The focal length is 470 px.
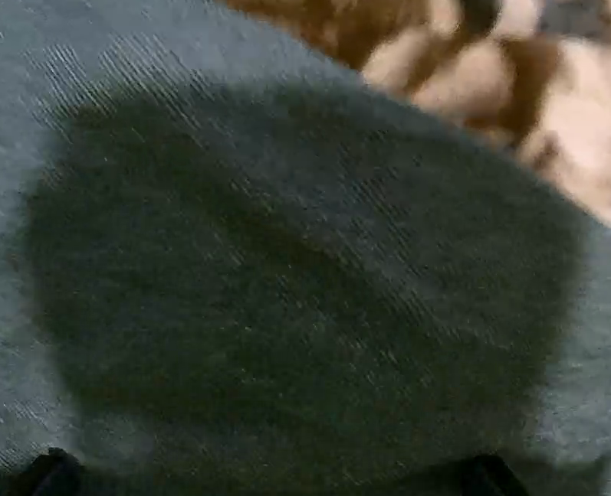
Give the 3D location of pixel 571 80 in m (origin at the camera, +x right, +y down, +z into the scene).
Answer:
(0.075, -0.050, 0.111)

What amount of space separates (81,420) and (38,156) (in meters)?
0.057

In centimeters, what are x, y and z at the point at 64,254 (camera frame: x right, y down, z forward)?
(-4.8, 0.0, 8.5)

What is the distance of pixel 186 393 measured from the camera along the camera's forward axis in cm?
8.8

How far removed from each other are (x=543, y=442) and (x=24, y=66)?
0.494 ft

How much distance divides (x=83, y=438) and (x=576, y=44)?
169mm

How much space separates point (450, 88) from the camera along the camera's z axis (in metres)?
0.102

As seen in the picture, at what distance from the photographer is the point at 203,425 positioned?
3.50 inches

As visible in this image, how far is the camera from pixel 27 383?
0.278 feet

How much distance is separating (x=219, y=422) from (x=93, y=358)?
2.9 centimetres

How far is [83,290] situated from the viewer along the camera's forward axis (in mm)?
86

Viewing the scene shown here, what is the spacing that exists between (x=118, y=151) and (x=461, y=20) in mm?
91

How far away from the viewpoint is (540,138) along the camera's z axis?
10.6 centimetres

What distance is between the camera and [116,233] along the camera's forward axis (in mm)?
87

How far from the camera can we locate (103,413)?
87 millimetres

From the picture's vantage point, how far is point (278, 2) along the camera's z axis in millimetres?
100

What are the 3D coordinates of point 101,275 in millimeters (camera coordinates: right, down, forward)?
(-40, 5, 86)
